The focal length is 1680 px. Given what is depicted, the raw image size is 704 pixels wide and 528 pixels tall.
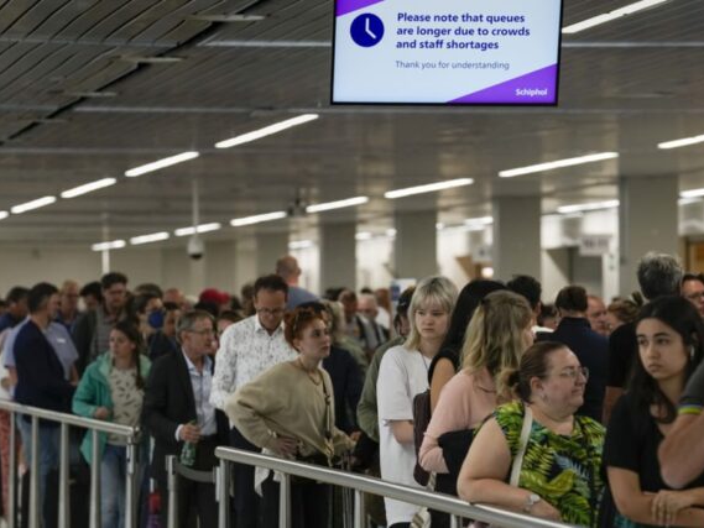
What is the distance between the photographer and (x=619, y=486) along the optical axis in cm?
433

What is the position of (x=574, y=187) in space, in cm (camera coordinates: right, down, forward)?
(371, -128, 2794)

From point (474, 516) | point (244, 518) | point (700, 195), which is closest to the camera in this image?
point (474, 516)

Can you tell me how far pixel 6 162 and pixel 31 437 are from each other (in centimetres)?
982

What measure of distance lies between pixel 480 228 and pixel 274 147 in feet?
78.1

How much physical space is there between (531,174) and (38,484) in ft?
48.9

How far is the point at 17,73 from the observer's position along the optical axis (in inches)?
505

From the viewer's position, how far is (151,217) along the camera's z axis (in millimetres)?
35189

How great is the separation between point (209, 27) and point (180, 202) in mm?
19079

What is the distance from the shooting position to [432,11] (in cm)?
903

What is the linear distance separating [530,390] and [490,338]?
37.9 inches

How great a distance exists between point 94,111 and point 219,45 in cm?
416

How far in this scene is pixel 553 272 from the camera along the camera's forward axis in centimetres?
4306

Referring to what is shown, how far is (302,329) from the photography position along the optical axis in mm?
8226

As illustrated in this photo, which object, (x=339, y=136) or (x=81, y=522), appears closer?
(x=81, y=522)

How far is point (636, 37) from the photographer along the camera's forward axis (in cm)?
1157

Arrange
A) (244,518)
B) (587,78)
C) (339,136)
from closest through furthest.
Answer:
(244,518) < (587,78) < (339,136)

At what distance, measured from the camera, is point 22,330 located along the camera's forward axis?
11.7m

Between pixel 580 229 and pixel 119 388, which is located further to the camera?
pixel 580 229

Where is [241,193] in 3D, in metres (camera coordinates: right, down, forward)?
(-1.81, -1.16, 27.75)

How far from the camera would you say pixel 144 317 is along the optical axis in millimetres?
13538

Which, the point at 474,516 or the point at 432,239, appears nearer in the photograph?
the point at 474,516

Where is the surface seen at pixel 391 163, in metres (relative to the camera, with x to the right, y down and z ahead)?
(0.52, -1.33, 22.24)
